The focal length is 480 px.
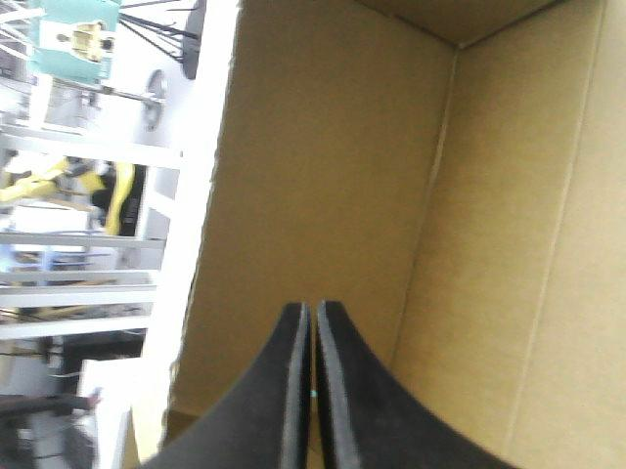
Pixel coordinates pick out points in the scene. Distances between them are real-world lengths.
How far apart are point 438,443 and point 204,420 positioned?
0.106ft

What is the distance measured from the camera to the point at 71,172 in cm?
315.4

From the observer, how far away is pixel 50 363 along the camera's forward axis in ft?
7.006

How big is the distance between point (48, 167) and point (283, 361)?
11.270 ft

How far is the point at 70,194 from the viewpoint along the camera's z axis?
10.976 feet

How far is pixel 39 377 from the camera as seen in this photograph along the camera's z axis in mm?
2089

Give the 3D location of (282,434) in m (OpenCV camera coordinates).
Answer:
(-0.004, 0.030, 0.066)

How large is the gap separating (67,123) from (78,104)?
0.203 m

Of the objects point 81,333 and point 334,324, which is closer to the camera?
point 334,324

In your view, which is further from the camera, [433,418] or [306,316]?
[306,316]

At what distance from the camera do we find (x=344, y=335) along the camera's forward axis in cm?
9.7

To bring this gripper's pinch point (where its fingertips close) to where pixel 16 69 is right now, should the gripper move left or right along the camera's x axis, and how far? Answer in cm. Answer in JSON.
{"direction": "left", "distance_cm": 239.8}

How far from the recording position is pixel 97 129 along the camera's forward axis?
173.32 inches

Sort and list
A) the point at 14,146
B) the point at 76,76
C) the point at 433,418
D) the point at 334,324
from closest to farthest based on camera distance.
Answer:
the point at 433,418 → the point at 334,324 → the point at 14,146 → the point at 76,76

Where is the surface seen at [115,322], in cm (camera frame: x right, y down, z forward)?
(-82.1, 48.0, 207.3)

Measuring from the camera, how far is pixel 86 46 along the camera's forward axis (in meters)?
2.664

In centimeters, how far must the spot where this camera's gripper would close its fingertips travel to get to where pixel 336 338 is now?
2.5

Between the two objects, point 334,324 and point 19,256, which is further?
point 19,256

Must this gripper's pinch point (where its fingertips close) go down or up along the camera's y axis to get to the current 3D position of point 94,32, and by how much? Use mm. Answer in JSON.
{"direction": "up", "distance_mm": 986}

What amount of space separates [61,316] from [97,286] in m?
0.250

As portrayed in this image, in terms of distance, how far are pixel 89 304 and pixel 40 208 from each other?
185.0cm

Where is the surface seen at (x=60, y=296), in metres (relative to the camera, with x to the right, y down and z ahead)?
(-0.991, 0.345, 1.947)

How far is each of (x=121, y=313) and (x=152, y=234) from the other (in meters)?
0.921

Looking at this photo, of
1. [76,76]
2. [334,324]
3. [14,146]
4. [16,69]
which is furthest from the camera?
[16,69]

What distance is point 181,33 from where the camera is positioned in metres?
2.877

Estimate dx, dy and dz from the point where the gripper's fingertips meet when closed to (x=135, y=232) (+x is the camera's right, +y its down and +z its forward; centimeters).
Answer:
(-119.6, 11.9, 322.8)

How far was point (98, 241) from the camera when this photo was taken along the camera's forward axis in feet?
9.887
